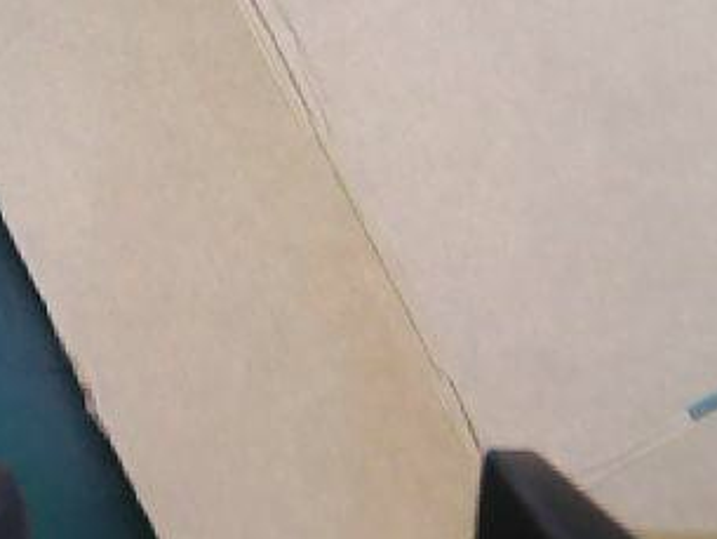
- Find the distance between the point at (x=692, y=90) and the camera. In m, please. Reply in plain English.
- The point at (x=692, y=90) lies at roughly 0.353 metres from the camera.
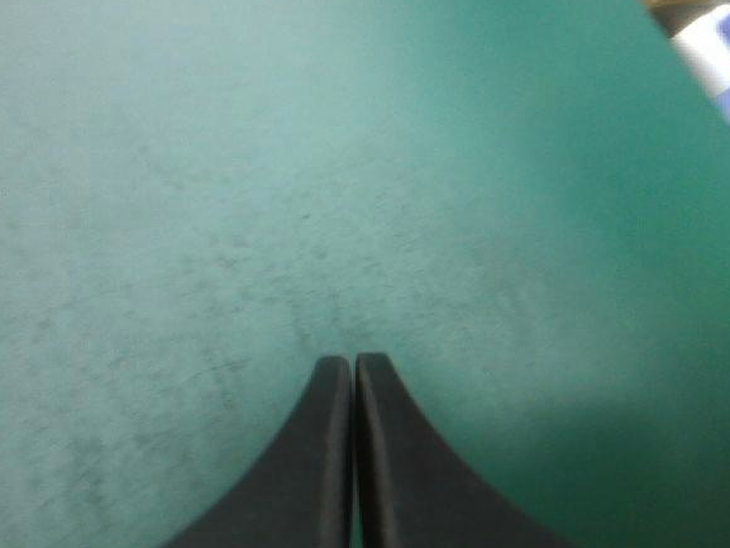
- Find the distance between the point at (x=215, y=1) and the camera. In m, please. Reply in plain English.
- The point at (x=215, y=1) lies at roughly 0.434 metres from the camera.
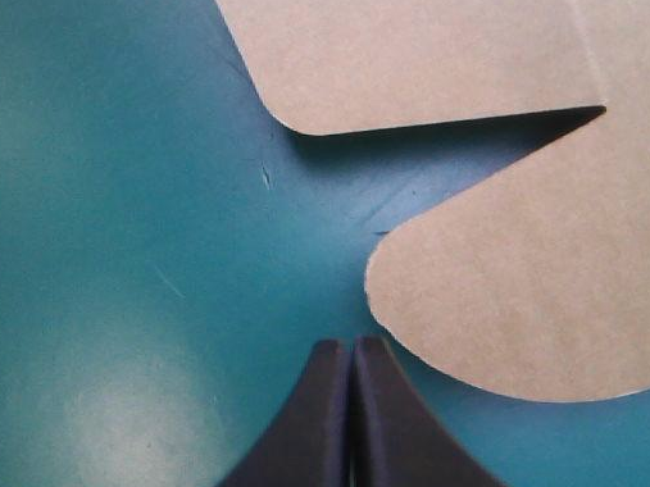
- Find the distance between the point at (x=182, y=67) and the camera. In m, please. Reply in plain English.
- The point at (x=182, y=67) lies at roughly 0.248 metres from the camera.
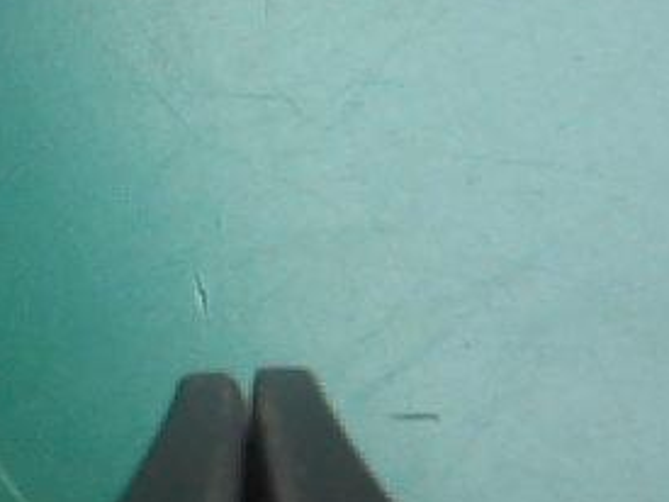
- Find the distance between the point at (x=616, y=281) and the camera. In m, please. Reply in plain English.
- The point at (x=616, y=281) lies at roughly 0.256 metres from the camera.
